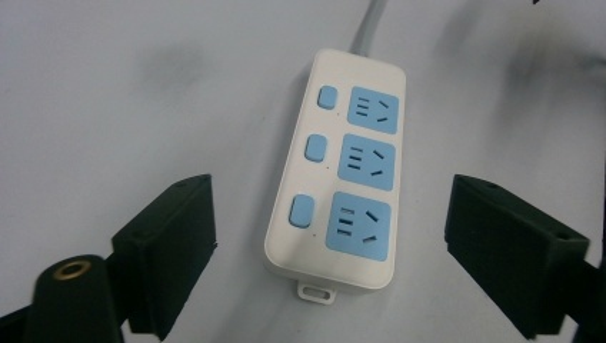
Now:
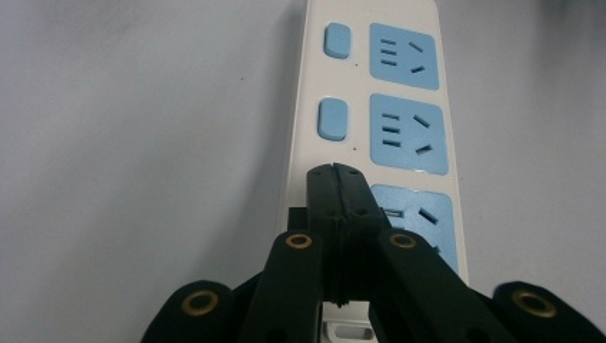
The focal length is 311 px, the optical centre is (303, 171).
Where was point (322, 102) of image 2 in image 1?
[310, 136]
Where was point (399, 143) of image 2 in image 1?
[359, 167]
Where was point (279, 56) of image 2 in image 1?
[291, 104]
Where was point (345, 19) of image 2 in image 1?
[335, 83]
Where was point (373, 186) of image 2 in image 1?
[336, 193]
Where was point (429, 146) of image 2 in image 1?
[381, 171]
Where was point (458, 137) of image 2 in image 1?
[419, 171]
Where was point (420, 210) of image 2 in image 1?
[368, 212]
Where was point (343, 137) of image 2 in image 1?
[321, 160]
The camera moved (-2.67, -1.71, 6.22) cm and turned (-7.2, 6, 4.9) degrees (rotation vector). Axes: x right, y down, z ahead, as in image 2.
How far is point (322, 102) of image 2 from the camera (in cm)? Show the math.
Match in image 1: (310, 136)
Lens distortion: small
Without the rotation = (310, 136) rotated by (7.2, -6, -4.9) degrees = (272, 96)
Parallax in x = 272 - 322 = -50 px
Pixels from centre = 272 - 303 = -31 px
Depth = (focal length * move right - pixels from centre * move ahead) / parallax = (311 * (-2.67) - (-31) * 6.22) / (-50) = (-830.37 - (-192.82)) / (-50) = -637.55 / (-50) = 12.8 cm
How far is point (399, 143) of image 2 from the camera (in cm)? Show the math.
Match in image 1: (359, 167)
Lens distortion: small
Without the rotation = (359, 167) rotated by (7.2, -6, -4.9) degrees = (324, 125)
Parallax in x = 324 - 399 = -75 px
Pixels from centre = 324 - 303 = 21 px
Depth = (focal length * move right - pixels from centre * move ahead) / parallax = (311 * (-2.67) - 21 * 6.22) / (-75) = (-830.37 - 130.62) / (-75) = -960.99 / (-75) = 12.8 cm
